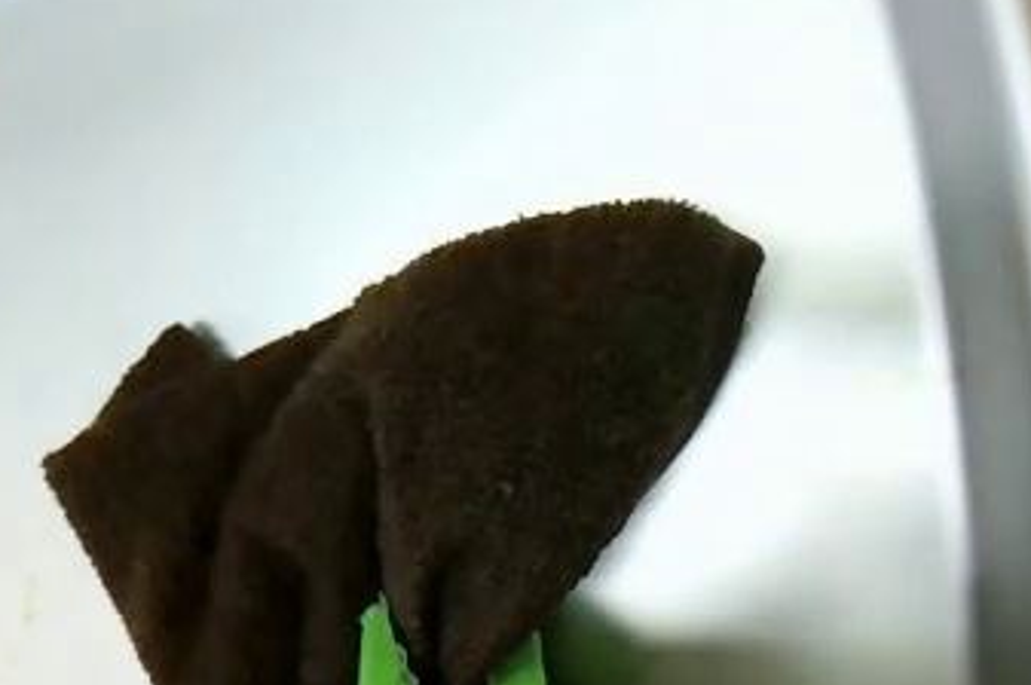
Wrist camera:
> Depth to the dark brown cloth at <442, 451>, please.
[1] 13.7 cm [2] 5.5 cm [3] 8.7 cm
1
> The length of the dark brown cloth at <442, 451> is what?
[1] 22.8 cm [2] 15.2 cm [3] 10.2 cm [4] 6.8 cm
3
